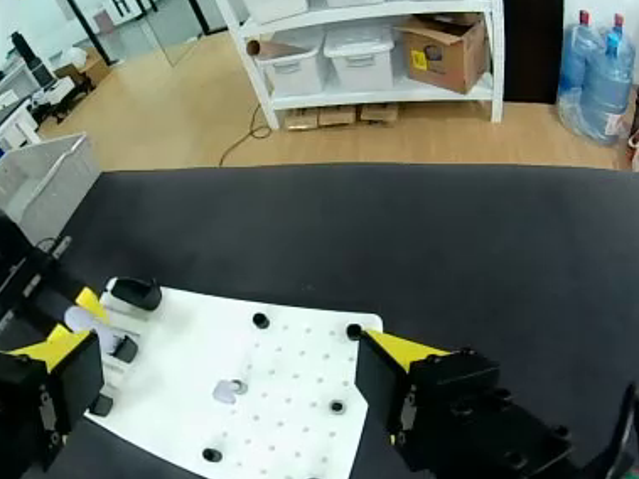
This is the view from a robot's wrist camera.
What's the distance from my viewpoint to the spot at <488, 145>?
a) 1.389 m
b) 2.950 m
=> a) 1.389 m
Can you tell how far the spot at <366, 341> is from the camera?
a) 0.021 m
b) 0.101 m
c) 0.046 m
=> b) 0.101 m
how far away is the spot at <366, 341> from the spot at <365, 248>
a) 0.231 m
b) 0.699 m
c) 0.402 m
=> a) 0.231 m
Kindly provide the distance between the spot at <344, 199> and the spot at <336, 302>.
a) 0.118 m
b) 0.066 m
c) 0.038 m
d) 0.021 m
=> a) 0.118 m
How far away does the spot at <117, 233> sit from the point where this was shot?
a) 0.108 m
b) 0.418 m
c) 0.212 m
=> b) 0.418 m
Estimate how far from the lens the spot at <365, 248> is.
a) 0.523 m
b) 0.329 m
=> b) 0.329 m
